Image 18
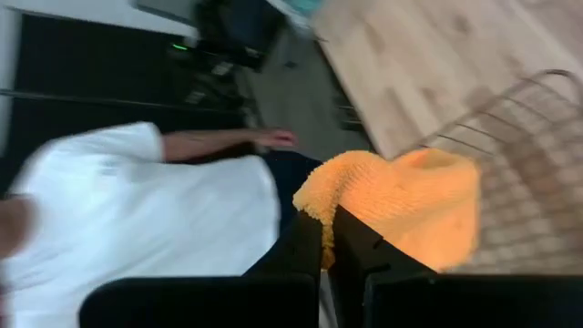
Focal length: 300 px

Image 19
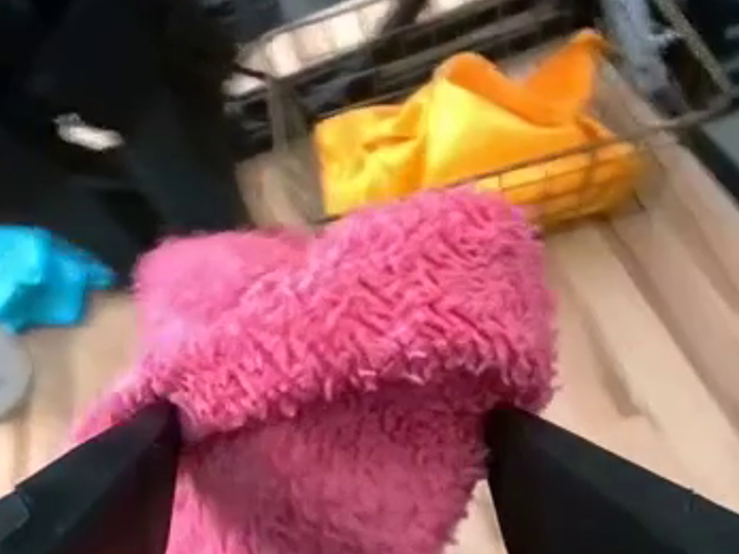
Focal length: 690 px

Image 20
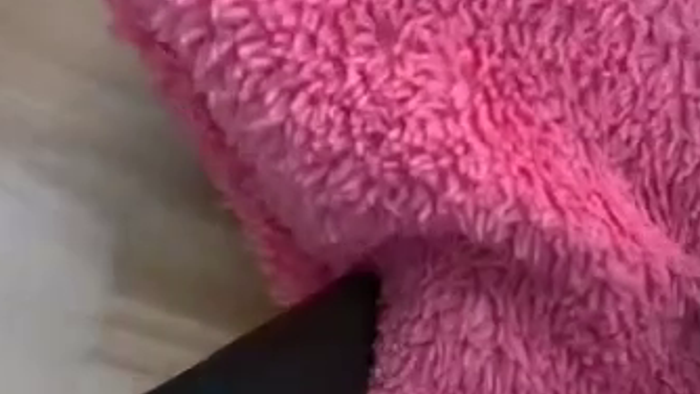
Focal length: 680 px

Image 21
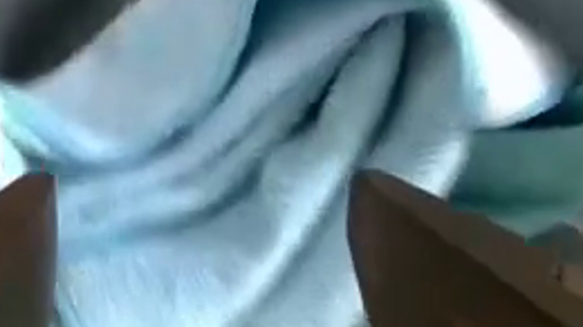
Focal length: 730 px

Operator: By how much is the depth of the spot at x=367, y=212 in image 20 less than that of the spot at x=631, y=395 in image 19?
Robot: 0.40 m
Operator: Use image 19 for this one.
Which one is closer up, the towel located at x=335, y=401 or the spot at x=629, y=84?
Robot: The towel located at x=335, y=401
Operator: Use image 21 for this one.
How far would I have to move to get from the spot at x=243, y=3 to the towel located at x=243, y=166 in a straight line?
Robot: 0.04 m
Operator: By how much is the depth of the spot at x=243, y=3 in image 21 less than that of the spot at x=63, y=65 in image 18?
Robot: 2.08 m
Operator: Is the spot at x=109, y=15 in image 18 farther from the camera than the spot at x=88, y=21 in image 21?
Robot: Yep
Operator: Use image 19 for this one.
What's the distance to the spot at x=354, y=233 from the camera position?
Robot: 0.11 m
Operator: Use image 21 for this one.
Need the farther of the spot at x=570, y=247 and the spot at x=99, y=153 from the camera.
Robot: The spot at x=570, y=247
